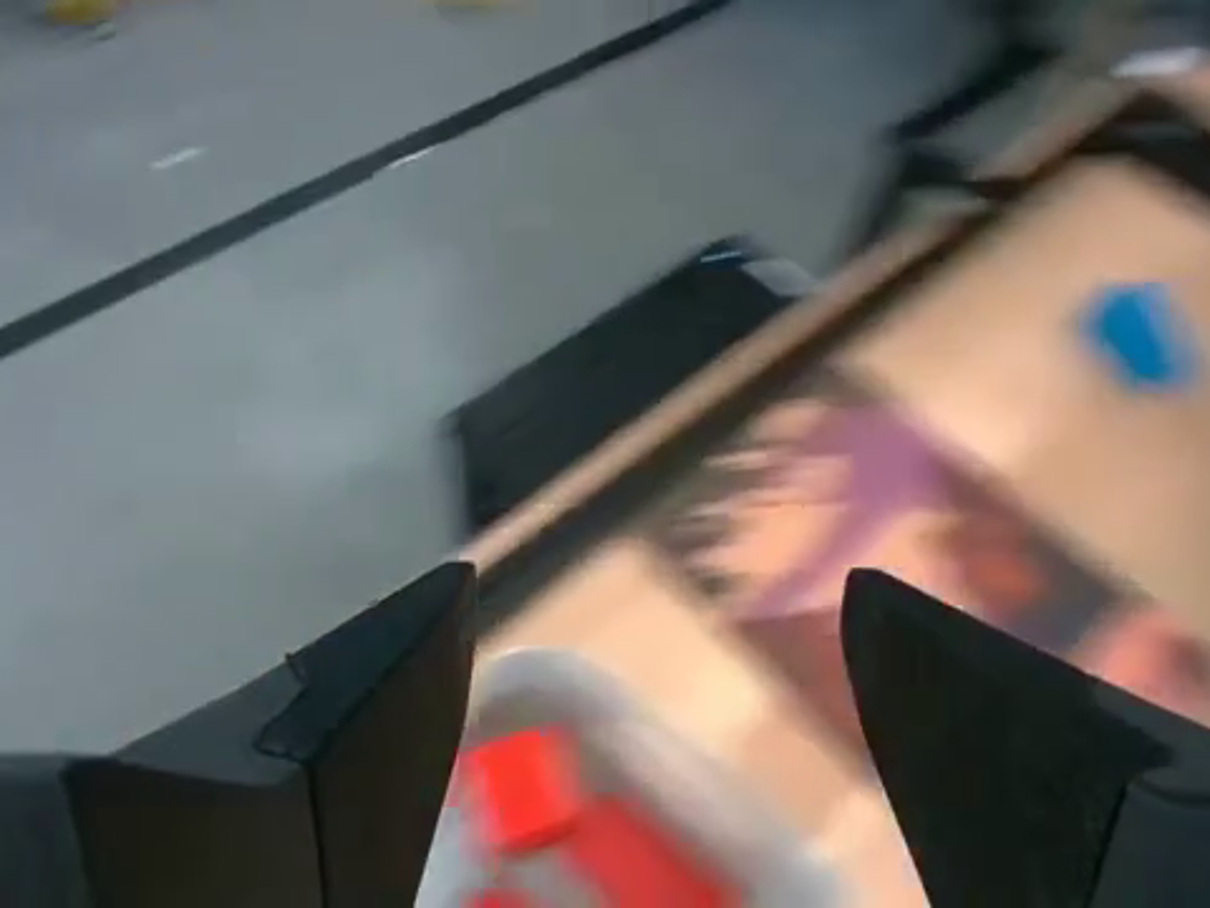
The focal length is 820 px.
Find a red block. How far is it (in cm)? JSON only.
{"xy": [515, 768], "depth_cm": 27.0}
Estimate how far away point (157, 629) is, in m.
1.156
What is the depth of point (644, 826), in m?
0.286
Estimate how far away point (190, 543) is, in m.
1.232
